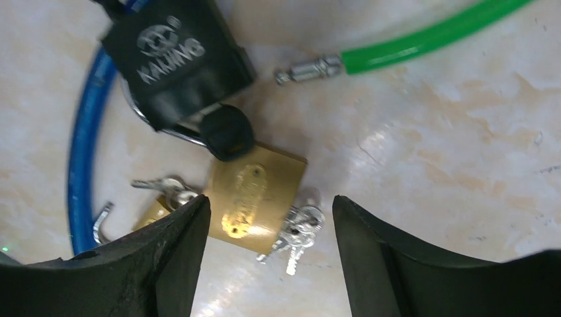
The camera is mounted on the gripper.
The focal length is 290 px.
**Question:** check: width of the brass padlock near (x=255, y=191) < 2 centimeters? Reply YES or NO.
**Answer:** NO

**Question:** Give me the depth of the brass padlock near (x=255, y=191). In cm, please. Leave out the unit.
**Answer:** 14.9

